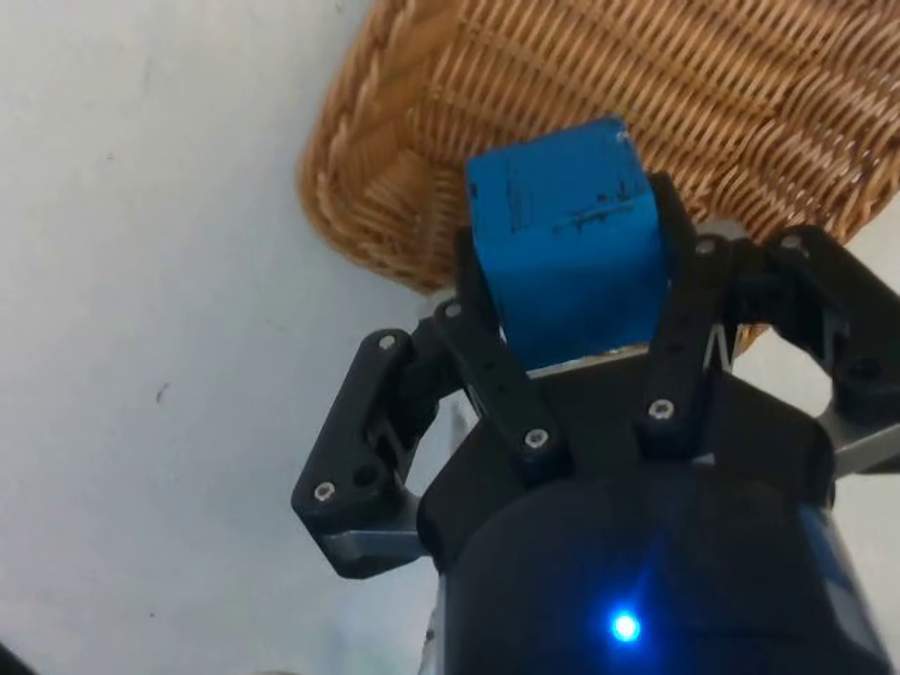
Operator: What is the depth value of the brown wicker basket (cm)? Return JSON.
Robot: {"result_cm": 33.9}
